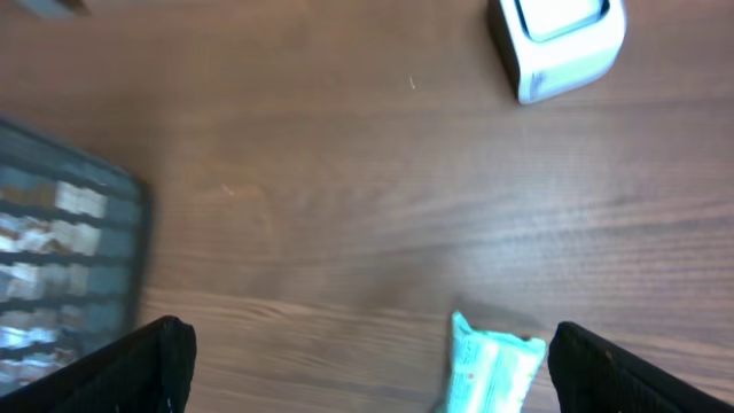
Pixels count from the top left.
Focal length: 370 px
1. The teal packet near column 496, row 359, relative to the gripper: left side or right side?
right
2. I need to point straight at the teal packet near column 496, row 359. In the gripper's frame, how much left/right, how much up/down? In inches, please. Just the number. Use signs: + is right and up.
4, -7
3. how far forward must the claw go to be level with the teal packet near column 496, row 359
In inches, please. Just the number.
6
